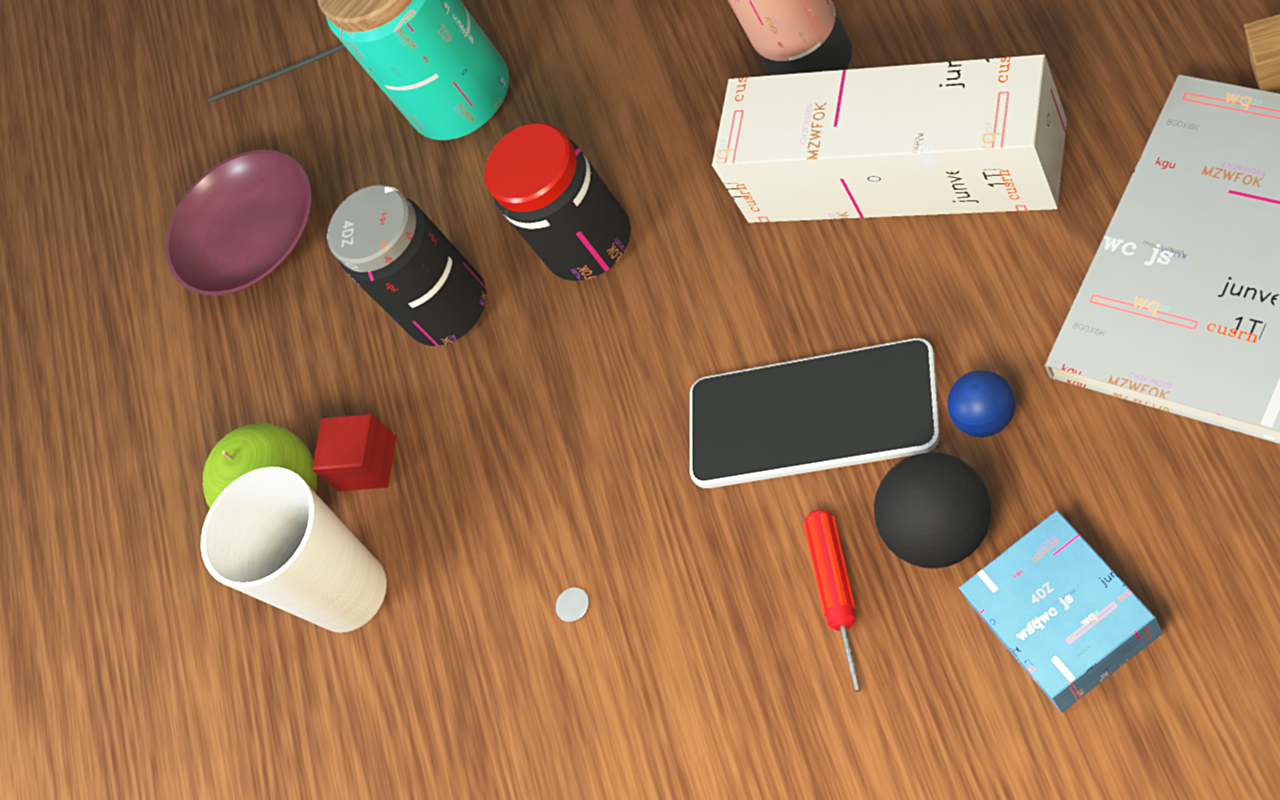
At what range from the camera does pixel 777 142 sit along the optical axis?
120.2 cm

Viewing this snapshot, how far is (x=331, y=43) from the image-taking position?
59.25 inches

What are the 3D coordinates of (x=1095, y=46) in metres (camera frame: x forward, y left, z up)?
(1.232, -0.294, 0.228)

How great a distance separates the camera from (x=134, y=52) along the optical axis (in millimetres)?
1591

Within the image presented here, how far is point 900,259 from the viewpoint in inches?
47.88

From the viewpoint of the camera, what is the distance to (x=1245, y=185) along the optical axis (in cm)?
112.7

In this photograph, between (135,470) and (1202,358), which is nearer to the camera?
(1202,358)

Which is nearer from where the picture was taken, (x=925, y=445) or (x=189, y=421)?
(x=925, y=445)

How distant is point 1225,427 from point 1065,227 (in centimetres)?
17.1

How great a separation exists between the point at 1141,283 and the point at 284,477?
534mm

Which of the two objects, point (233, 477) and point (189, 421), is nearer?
point (233, 477)

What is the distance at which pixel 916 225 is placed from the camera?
1.223 m

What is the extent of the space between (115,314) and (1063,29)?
2.408ft

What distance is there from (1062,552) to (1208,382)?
0.131 meters

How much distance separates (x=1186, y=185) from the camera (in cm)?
114.2

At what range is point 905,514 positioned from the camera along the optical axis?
3.496 ft

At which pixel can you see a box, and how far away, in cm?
(893, 141), 116.9 cm

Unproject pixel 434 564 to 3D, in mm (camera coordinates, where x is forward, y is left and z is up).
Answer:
(1248, 134, -108)
